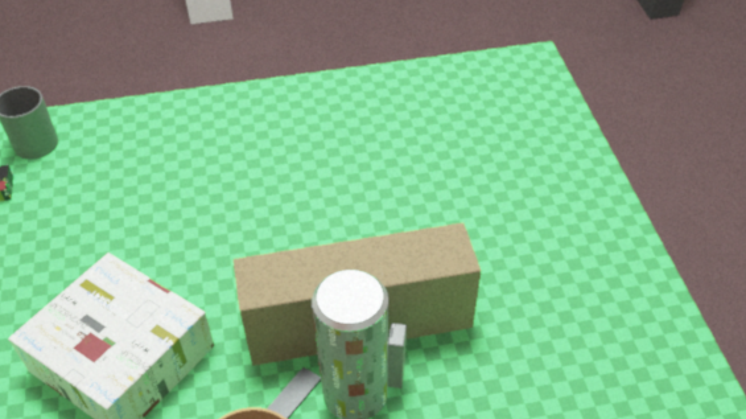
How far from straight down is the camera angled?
Approx. 43 deg
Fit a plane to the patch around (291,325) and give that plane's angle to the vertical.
Approx. 0 deg
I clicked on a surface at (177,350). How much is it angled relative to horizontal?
Approx. 89 deg
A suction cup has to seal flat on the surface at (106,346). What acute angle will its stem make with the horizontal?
Approx. 90 deg
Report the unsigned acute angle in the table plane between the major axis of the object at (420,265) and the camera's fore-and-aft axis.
Approx. 79 deg
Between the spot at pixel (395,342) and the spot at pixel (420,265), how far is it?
Approx. 7 cm
